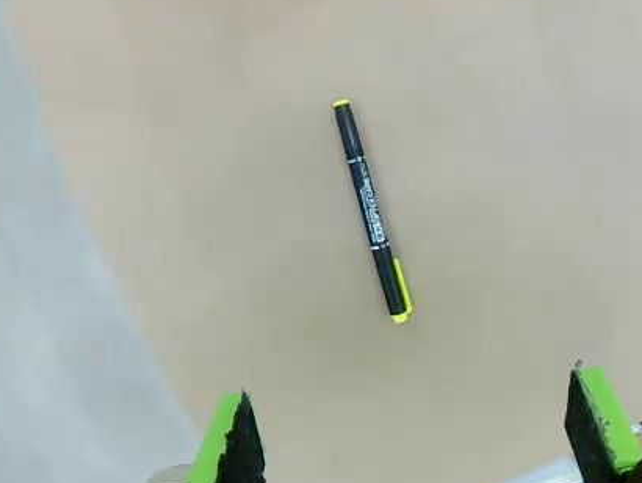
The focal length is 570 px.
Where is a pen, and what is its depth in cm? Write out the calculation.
Pixel: (373, 210)
Edges: (341, 100), (403, 321)
Span in the image = √((403 - 341)² + (321 - 100)²) = 230 px
Real span ≈ 13.3 cm
Depth = focal length · real span / span in the image = 570 · 13.3 / 230 = 33.0 cm
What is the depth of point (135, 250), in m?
0.347
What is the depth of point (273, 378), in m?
0.355
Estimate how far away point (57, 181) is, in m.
1.267
